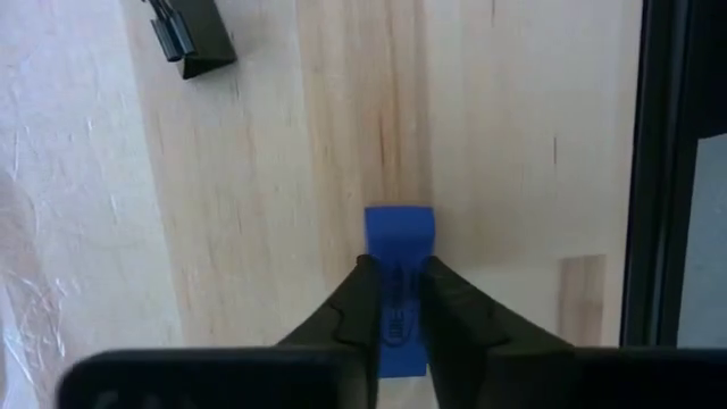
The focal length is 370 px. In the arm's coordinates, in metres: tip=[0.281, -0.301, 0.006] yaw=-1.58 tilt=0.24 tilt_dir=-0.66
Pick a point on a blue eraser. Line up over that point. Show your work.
Blue eraser: at (399, 245)
Where the gripper would land: (400, 272)
Offset right in the picture ≈ -0.004 m
Offset up in the picture ≈ 0.012 m
Picture right, in the arm's axes = (cos(yaw), sin(yaw)) = (cos(-1.58), sin(-1.58)) = (-0.009, -1.000)
Picture up, in the arm's axes = (-sin(yaw), cos(yaw)) = (1.000, -0.009)
Move = offset right × picture right + offset up × picture up = -0.004 × (-0.009, -1.000) + 0.012 × (1.000, -0.009) = (0.012, 0.004) m
Goal = tip + move = (0.281, -0.301) + (0.012, 0.004) = (0.293, -0.297) m
Length of the move = √(0.012² + 0.004²) = 0.013 m
Lined up before the move (within 0.02 m)? 0.013 < 0.02, so yes
